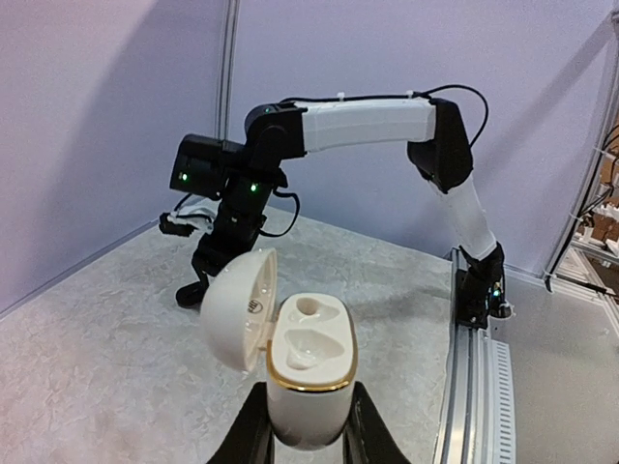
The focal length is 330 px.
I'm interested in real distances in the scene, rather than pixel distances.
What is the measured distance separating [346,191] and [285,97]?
1.021 ft

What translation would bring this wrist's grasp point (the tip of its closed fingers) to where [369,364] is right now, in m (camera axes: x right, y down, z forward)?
(0.097, 0.160, 0.381)

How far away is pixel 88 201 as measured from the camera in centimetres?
58.6

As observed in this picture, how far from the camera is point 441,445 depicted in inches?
13.70

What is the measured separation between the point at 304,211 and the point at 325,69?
0.411m

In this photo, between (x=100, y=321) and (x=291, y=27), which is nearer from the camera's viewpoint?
(x=100, y=321)

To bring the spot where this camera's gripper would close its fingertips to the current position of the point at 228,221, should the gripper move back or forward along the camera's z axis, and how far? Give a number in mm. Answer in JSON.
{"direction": "forward", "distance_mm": 315}

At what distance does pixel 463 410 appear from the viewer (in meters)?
0.399

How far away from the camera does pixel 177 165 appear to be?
354mm

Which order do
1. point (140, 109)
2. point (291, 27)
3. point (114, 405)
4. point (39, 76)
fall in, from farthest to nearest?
1. point (291, 27)
2. point (140, 109)
3. point (39, 76)
4. point (114, 405)

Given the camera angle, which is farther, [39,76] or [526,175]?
[526,175]

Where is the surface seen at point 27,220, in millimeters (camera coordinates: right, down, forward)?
(-512, -12, 454)

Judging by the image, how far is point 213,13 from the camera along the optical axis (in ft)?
2.440

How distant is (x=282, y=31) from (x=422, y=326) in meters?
0.793

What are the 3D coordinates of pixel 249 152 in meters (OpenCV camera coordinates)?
(-0.065, -0.085, 0.363)

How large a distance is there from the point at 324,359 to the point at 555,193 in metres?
0.868

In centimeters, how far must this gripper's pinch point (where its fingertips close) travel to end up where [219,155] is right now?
31.9

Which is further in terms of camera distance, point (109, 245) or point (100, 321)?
point (109, 245)

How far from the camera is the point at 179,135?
80.4 centimetres

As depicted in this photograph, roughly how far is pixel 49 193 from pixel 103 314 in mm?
253

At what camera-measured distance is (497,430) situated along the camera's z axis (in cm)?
36.2

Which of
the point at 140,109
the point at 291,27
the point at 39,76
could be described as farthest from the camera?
the point at 291,27

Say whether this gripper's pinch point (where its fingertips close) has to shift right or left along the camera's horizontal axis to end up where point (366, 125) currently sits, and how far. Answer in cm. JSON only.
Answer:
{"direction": "right", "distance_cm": 6.9}

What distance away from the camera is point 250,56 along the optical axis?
844 mm

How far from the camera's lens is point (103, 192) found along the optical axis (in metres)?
0.619

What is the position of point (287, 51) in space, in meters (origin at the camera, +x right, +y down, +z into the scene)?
(-0.051, -0.472, 0.799)

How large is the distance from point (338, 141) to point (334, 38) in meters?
0.530
